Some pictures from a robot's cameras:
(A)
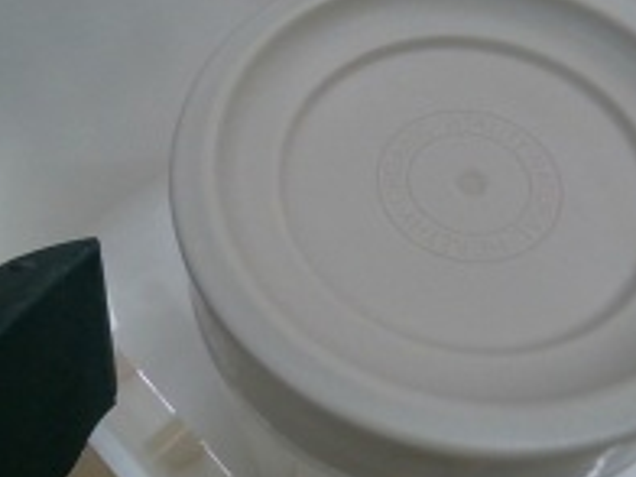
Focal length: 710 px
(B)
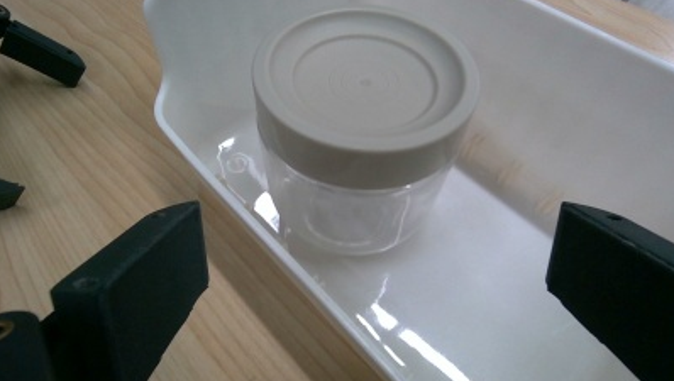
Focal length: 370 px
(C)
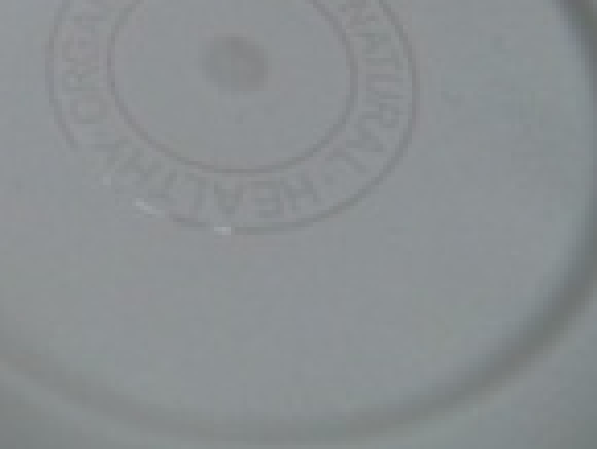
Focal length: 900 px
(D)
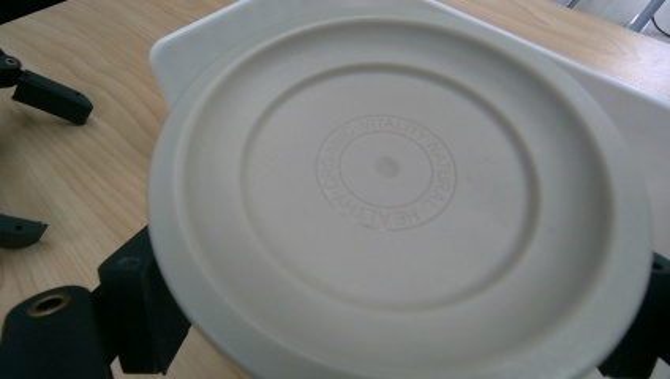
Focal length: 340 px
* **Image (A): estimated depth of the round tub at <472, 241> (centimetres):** 9.1
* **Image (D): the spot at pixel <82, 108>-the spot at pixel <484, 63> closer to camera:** spot at pixel <484, 63>
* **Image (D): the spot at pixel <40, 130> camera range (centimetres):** 24.6
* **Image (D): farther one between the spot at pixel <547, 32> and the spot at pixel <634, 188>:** spot at pixel <547, 32>
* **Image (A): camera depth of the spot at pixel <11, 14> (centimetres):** 13.3
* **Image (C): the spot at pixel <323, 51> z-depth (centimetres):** 8.3
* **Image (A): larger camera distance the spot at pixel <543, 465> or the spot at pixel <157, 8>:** spot at pixel <157, 8>
